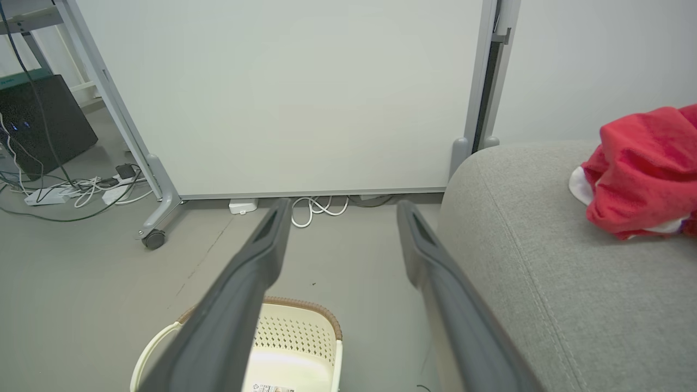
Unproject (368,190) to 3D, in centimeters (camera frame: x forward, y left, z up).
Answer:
(84.6, -7.4, 1.3)

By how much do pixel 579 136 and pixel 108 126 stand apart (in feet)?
9.687

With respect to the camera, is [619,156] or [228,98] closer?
[619,156]

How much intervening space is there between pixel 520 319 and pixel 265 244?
0.259 metres

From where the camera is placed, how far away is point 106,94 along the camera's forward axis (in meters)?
0.722

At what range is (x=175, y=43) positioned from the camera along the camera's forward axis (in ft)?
2.108

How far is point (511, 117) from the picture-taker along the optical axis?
672mm

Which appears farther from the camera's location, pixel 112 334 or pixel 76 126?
pixel 76 126

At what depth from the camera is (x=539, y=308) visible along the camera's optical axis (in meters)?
0.226

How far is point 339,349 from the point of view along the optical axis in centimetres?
37.4

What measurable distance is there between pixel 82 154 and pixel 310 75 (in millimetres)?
1947

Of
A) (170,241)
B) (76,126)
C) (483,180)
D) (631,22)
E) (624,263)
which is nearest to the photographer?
(624,263)

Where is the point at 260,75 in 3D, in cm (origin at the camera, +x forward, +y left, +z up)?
(67.0, 21.8, 30.2)

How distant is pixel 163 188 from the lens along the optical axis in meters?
0.890

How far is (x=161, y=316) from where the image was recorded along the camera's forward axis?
0.630m

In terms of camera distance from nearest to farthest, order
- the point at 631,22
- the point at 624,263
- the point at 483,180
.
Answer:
the point at 624,263 < the point at 483,180 < the point at 631,22

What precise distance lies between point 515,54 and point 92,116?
10.783ft

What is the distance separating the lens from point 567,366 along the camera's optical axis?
18.6 centimetres

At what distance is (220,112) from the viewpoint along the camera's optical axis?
73.9 centimetres

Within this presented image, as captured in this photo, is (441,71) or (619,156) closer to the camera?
(619,156)

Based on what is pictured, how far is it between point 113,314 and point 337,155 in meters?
0.713

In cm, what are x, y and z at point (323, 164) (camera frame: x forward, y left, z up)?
(80.6, 6.8, 9.0)

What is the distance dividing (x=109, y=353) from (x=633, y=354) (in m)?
0.860
